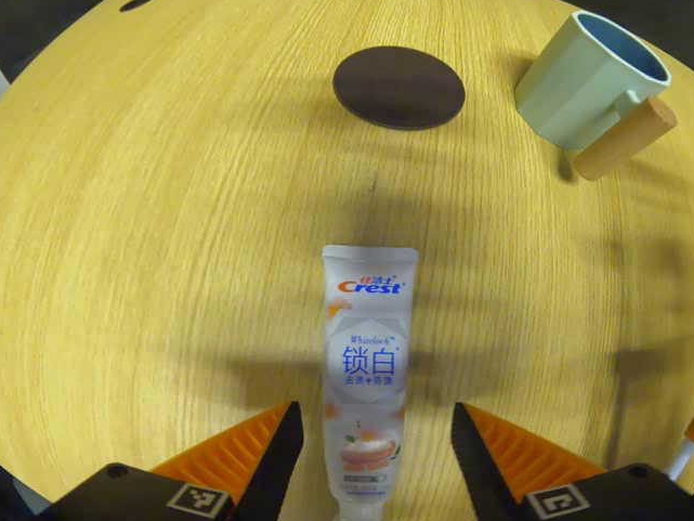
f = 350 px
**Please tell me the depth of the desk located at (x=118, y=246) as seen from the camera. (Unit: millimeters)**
Roughly 160 mm.

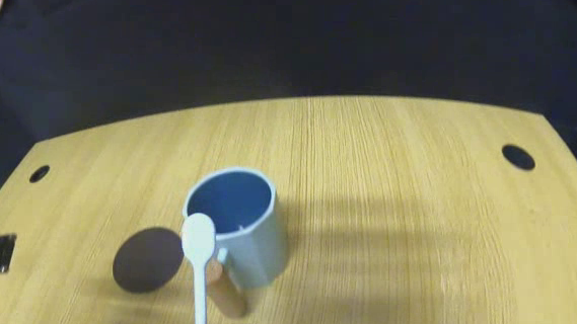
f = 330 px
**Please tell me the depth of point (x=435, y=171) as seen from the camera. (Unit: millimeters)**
Roughly 394 mm.

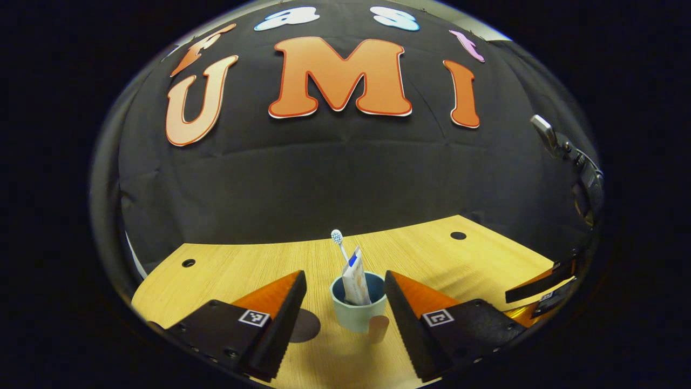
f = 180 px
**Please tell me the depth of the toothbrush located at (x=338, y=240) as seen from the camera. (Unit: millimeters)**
Roughly 236 mm.

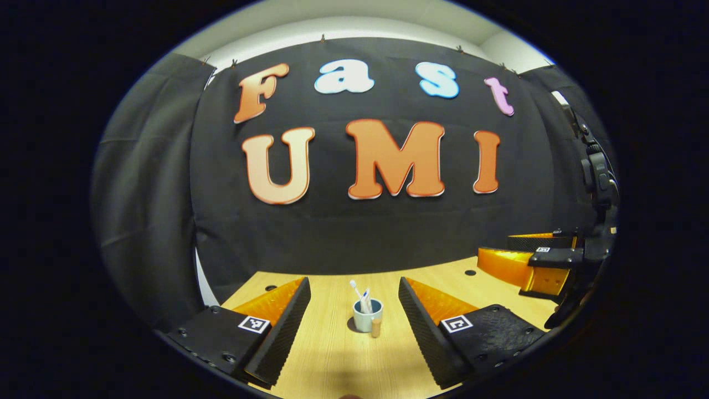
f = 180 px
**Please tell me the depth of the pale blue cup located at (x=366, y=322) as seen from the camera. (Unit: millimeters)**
Roughly 392 mm.

